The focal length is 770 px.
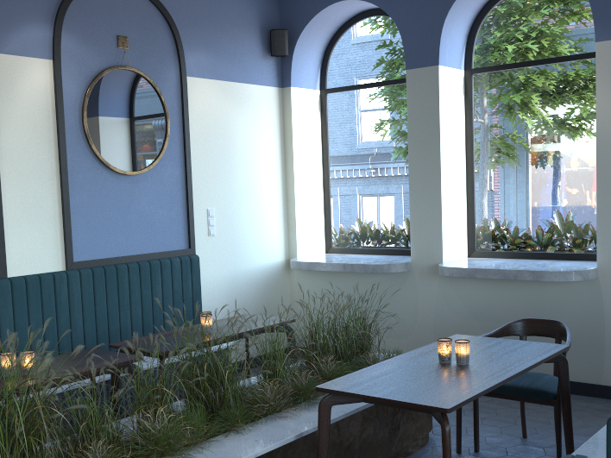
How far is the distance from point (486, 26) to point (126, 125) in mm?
3226

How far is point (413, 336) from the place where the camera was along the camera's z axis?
684 centimetres

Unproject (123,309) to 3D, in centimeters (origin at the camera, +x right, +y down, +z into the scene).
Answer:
(-142, 63, 595)

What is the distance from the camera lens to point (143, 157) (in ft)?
20.3

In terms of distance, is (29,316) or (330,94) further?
(330,94)

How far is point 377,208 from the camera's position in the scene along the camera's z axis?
7.58 meters

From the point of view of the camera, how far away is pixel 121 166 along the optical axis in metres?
6.02

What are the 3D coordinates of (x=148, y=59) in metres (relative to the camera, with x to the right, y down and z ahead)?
(-1.28, -1.38, 6.25)

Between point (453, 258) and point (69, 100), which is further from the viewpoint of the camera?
point (453, 258)

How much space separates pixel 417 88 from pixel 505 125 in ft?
2.75

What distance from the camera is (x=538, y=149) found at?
21.5 ft

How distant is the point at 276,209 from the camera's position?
296 inches

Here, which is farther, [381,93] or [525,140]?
[381,93]

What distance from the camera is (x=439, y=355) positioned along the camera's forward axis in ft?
13.0

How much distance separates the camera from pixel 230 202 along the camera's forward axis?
7.02 meters

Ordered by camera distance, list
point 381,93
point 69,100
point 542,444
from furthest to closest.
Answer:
point 381,93 → point 69,100 → point 542,444

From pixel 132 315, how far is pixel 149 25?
2353 mm

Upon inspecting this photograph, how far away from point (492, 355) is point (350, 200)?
152 inches

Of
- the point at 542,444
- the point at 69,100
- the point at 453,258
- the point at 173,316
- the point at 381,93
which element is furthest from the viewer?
the point at 381,93

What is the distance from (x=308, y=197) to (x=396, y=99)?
130 centimetres

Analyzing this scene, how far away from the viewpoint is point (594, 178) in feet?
20.6

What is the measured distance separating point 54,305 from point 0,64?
1714 millimetres

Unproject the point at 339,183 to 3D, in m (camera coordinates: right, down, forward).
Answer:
(0.35, -0.47, 7.85)
